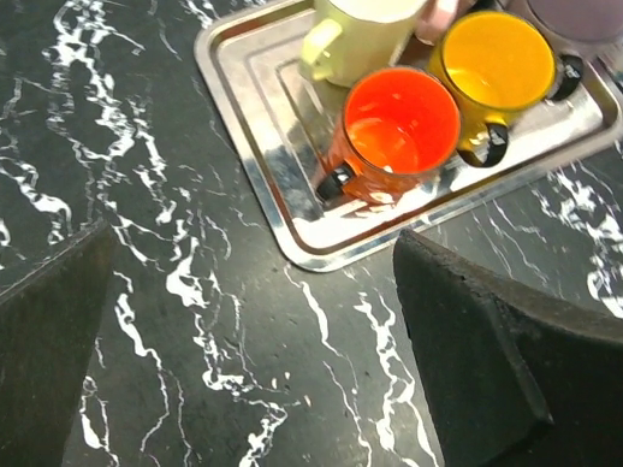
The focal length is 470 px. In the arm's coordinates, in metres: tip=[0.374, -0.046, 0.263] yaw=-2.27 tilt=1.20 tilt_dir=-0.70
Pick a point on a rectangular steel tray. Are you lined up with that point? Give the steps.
Rectangular steel tray: at (278, 114)
Going straight down, the gripper lands at: (249, 304)
Error right in the image ≈ 0.025 m
Error up in the image ≈ 0.170 m
Image right, in the arm's axes = (cos(yaw), sin(yaw)) = (cos(-2.27), sin(-2.27)) = (-0.644, -0.765)
Image up, in the arm's axes = (-sin(yaw), cos(yaw)) = (0.765, -0.644)
Move = error right × image right + error up × image up = 0.025 × (-0.644, -0.765) + 0.170 × (0.765, -0.644) = (0.114, -0.129) m
Goal = tip + move = (0.374, -0.046) + (0.114, -0.129) = (0.488, -0.175) m
Distance to move = √(0.114² + (-0.129)²) = 0.172 m
Lined up (within 0.02 m)? 0.172 ≥ 0.02, so no
